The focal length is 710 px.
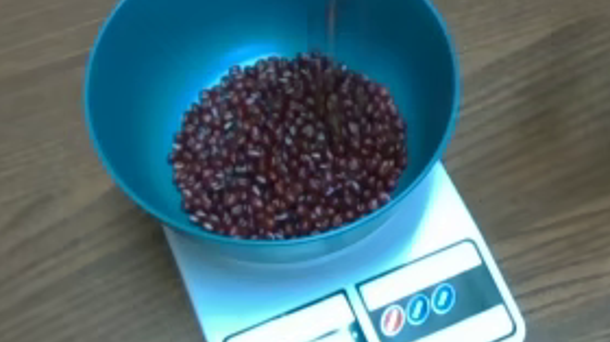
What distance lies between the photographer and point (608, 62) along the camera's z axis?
1.464 ft

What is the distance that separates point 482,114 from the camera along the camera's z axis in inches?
16.96

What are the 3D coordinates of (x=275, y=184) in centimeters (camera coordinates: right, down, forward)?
(-1.4, 0.7, 35.9)

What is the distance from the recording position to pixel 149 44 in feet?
1.190

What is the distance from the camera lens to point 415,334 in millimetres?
348

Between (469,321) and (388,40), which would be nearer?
(469,321)

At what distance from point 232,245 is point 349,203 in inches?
3.10

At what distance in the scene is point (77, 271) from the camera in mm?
392

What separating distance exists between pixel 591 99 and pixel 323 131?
7.03 inches

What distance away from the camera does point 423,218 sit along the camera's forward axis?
373 mm

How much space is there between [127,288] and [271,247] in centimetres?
12.2

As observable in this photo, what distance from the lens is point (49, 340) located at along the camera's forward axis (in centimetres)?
37.2

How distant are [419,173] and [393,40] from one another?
8.2 cm

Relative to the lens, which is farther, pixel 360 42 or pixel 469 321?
pixel 360 42

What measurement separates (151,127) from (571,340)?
0.802 feet

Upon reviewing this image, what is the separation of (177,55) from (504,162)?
19.3cm

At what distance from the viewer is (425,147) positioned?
339 mm

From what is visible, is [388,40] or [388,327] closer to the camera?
[388,327]

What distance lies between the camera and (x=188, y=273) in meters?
0.364

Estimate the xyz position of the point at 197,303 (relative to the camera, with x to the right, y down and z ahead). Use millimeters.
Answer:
(-54, 67, 356)

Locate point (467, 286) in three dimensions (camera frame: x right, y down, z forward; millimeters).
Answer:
(84, 60, 357)
